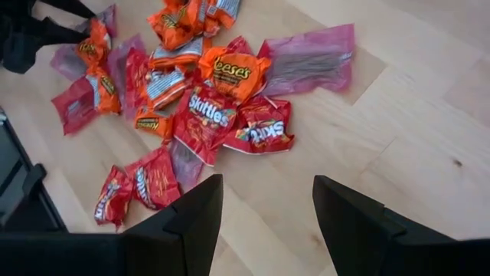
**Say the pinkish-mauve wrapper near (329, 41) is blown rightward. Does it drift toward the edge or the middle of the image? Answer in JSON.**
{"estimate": "the edge"}

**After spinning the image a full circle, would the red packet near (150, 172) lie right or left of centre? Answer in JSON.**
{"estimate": "left"}

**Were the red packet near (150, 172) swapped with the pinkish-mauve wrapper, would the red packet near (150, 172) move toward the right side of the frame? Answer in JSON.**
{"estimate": "yes"}

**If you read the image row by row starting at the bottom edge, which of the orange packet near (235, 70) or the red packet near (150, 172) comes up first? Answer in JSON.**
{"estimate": "the red packet"}

